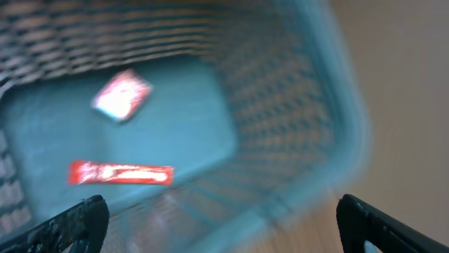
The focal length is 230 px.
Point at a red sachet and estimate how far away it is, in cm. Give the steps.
Position in the image: (88, 172)
Opposite edges: (121, 164), (121, 183)
Size in pixels = 183 - 164 = 19 px
True size ≈ 3.0 cm
Distance = focal length * true size / size in pixels = 230 * 3.0 / 19 = 36.3 cm
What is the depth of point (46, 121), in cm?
34.8
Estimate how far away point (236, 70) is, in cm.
41.9
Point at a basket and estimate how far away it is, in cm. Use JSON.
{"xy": [250, 119], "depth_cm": 42.4}
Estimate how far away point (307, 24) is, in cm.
29.6
